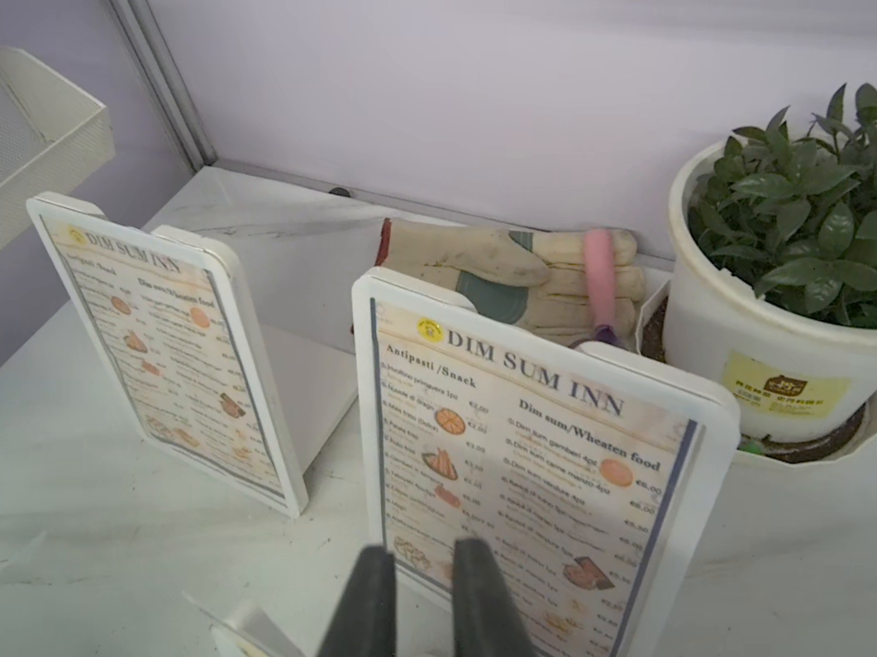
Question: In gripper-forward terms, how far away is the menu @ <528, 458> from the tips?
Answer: 12.7 centimetres.

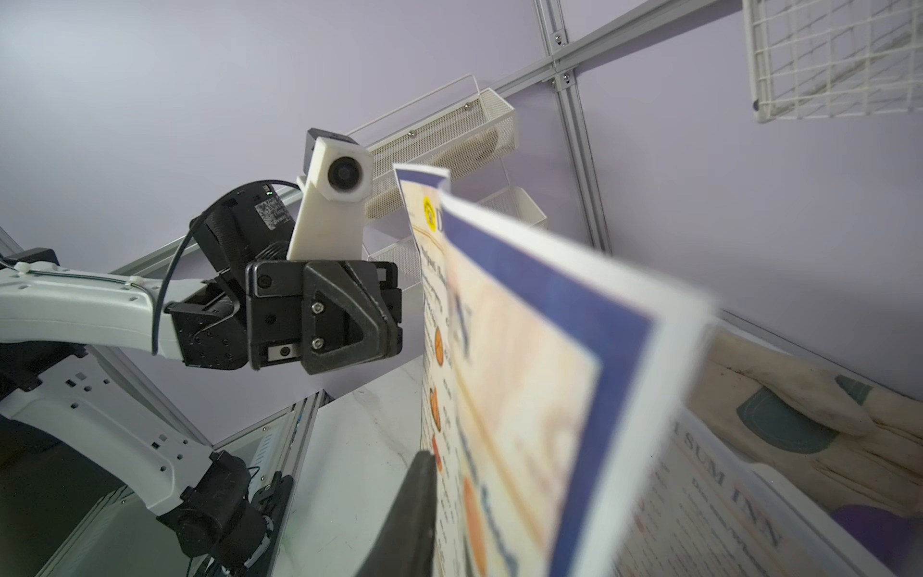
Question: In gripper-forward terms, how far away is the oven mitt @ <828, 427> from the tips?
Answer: 15.6 centimetres.

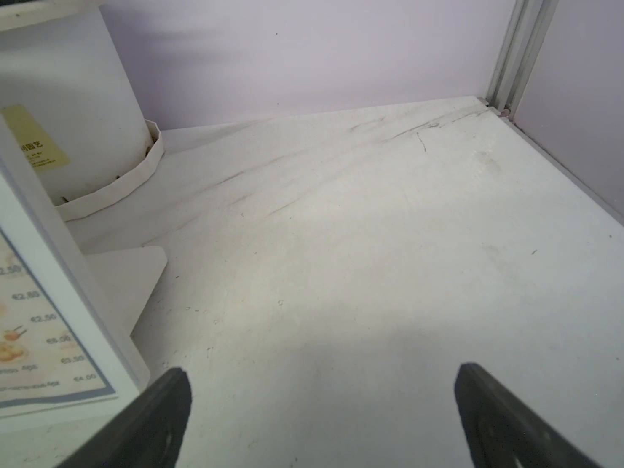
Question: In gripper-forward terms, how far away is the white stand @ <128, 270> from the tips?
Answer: 10.9 centimetres.

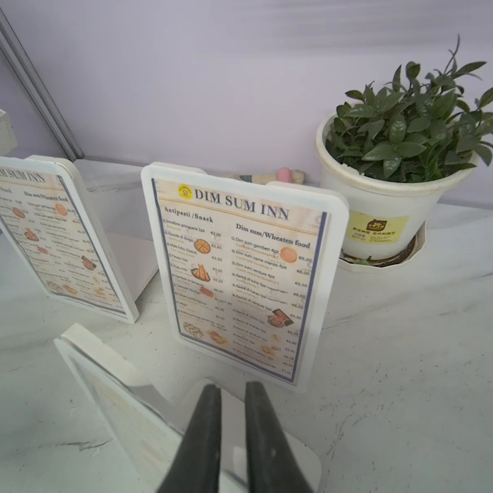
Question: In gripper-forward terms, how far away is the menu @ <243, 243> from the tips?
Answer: 14.0 centimetres.

